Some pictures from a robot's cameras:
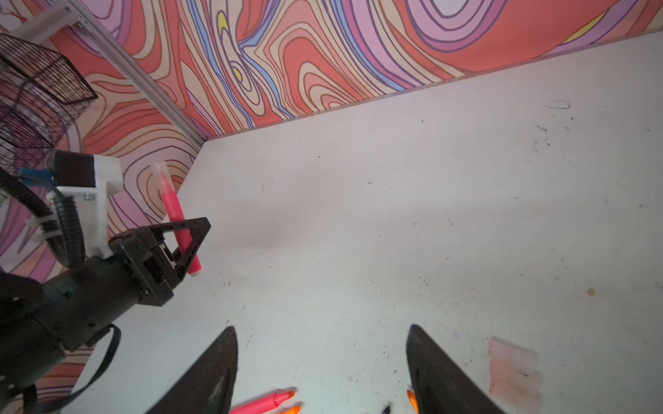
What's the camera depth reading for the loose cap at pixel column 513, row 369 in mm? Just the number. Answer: 232
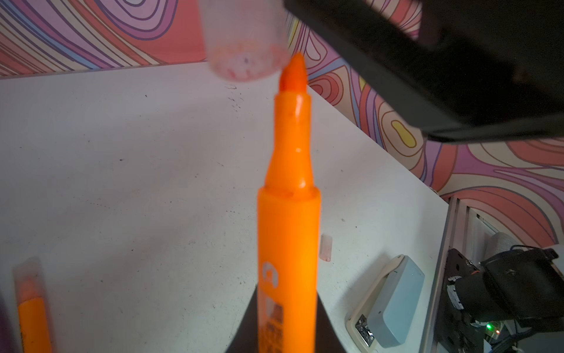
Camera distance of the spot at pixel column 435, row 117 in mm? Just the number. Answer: 57
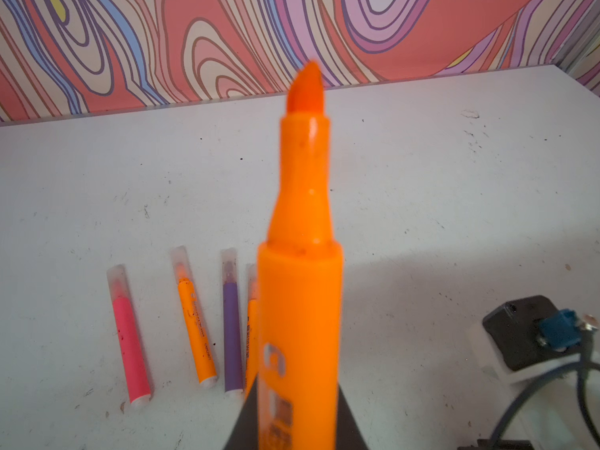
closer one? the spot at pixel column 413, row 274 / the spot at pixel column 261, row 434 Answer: spot at pixel column 261, row 434
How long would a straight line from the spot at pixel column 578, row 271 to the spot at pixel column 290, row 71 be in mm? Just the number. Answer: 497
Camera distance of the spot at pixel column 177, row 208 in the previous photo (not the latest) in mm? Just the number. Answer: 285
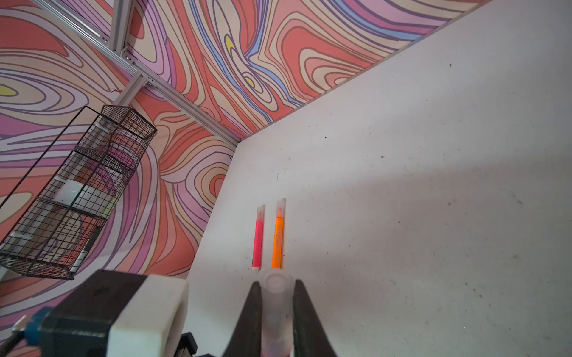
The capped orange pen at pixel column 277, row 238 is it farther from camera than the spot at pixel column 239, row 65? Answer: No.
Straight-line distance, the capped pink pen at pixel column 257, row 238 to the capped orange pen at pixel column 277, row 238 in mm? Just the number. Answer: 62
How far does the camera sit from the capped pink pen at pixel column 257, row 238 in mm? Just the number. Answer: 423
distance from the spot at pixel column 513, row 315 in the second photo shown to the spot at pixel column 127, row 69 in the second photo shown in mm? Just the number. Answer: 769
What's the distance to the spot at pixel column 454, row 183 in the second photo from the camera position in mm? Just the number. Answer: 554
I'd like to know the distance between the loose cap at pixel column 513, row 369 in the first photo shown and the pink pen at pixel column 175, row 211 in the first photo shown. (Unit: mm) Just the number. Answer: 395
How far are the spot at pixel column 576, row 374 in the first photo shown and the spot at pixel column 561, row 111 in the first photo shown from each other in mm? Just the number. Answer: 335
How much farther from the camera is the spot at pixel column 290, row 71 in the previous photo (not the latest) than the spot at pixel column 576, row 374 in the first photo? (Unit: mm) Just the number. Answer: 278
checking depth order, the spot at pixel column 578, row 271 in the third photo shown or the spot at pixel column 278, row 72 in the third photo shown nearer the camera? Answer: spot at pixel column 578, row 271 in the third photo shown
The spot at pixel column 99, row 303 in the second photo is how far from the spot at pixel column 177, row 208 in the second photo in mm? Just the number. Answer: 119
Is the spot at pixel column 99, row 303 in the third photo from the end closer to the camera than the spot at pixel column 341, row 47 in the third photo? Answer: Yes.
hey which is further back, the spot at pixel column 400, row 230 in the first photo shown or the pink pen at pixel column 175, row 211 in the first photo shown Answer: spot at pixel column 400, row 230 in the first photo shown
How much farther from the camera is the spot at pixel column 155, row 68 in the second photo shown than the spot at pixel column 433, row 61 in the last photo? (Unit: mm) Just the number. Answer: 130
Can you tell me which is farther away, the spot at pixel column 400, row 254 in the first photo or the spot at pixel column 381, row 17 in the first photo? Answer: spot at pixel column 381, row 17 in the first photo
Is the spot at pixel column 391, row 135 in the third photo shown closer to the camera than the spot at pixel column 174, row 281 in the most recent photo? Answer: No.
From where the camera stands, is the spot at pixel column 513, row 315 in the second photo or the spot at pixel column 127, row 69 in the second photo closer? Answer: spot at pixel column 513, row 315 in the second photo
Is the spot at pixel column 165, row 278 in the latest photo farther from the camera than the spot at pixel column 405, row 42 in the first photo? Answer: No.
